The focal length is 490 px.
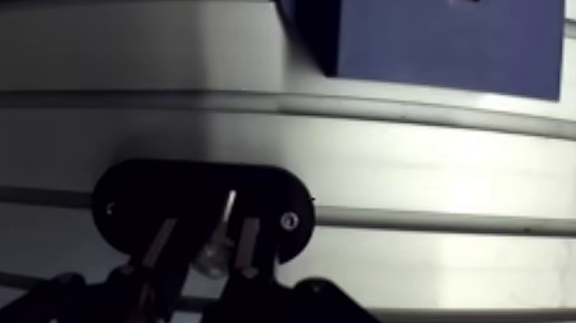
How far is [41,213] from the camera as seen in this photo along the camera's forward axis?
230 millimetres

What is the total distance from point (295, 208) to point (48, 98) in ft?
0.445

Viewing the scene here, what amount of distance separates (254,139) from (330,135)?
0.112 feet

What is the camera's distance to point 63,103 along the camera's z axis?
0.739ft

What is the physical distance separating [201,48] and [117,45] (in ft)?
0.134

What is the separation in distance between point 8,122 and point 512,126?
25.1 cm

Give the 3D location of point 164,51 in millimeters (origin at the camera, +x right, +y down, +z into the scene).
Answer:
(-56, -50, 214)

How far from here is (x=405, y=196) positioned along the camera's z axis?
0.723 ft

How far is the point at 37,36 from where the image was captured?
214 millimetres

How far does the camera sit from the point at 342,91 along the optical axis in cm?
21.5

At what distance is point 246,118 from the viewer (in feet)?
0.715

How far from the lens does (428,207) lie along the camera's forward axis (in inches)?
8.68

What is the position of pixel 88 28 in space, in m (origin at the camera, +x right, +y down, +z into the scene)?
(-0.094, -0.064, 0.213)

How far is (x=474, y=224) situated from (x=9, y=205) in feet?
0.786

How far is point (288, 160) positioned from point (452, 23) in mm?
103

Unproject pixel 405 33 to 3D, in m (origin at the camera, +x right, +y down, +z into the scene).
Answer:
(0.035, -0.039, 0.141)

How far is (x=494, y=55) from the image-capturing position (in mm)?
141

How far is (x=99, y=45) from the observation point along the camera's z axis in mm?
215

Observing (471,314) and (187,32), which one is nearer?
(187,32)
